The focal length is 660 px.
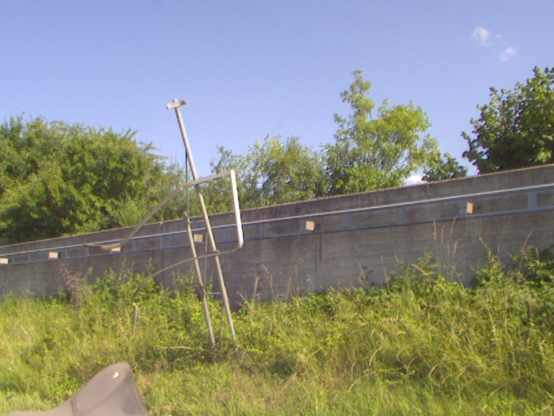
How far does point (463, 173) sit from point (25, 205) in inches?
504

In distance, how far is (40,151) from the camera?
21289 millimetres

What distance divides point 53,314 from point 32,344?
1.01 m

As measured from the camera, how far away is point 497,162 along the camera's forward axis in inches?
396

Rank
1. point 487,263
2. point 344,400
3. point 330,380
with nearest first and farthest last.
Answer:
point 344,400, point 330,380, point 487,263

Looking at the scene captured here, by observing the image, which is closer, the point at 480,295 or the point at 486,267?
the point at 480,295

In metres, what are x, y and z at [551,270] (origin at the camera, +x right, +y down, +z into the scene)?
(3.15, 0.71, 7.89)

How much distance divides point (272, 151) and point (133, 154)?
6.37 m

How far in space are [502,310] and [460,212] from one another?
5.82ft

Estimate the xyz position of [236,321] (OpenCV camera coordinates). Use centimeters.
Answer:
(-62, 166, 992)

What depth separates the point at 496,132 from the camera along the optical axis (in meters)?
10.0

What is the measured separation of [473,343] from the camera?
276 inches

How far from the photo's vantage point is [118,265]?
1353 centimetres

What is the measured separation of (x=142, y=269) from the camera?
1303 cm

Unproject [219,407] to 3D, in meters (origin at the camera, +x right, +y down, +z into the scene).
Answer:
(-0.70, 2.36, 7.91)

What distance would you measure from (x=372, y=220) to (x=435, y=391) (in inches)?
122

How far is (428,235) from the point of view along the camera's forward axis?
9.03 meters

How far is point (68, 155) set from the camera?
18385 millimetres

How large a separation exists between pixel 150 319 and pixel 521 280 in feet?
19.2

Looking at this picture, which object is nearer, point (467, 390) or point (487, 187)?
point (467, 390)

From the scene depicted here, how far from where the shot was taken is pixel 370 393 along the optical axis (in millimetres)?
7320

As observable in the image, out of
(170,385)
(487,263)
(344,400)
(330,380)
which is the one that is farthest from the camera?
(170,385)

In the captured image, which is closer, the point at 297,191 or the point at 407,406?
the point at 407,406
